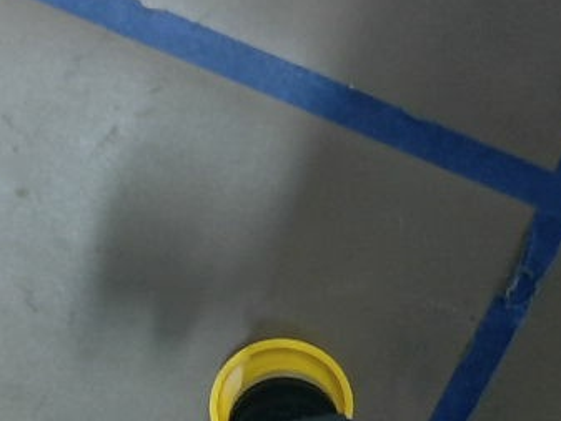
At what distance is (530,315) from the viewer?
8.41 inches

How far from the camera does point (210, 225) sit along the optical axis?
20.4cm

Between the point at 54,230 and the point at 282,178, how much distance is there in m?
0.062

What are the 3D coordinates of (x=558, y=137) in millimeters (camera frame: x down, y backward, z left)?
(-19, -204, -71)

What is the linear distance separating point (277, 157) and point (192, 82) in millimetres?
29

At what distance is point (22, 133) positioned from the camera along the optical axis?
19.6 cm

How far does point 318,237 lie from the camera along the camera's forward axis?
0.676 ft

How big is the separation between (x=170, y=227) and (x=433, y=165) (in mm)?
70

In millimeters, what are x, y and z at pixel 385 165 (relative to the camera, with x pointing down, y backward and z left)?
(-12, -203, -27)

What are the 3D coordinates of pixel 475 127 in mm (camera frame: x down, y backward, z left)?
(-21, -202, -50)

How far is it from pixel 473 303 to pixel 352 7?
8.5cm

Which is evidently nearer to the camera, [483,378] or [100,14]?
[100,14]

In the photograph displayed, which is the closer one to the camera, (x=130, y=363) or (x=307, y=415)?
(x=307, y=415)

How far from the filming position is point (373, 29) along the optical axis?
0.641ft

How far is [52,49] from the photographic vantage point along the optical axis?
192mm

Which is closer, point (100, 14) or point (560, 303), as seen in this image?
point (100, 14)

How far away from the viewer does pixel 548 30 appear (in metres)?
0.198

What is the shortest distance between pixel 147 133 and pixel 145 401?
7.5 cm

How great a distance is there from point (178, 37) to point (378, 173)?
0.062 m

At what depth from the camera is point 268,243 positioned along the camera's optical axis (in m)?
0.206

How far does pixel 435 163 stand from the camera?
20.4 centimetres
